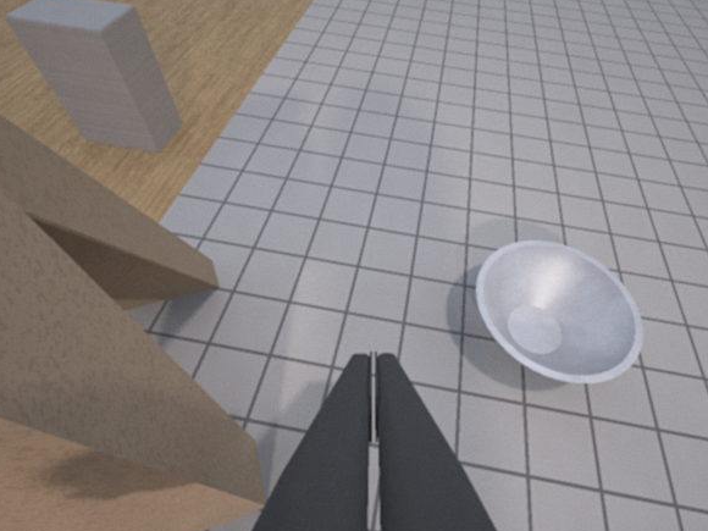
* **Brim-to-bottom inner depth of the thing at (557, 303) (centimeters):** 3.1 cm
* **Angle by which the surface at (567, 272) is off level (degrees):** 53°
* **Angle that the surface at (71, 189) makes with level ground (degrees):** 90°
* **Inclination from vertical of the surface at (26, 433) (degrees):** 0°
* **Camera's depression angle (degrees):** 53°
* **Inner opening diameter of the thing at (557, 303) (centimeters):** 8.3 cm
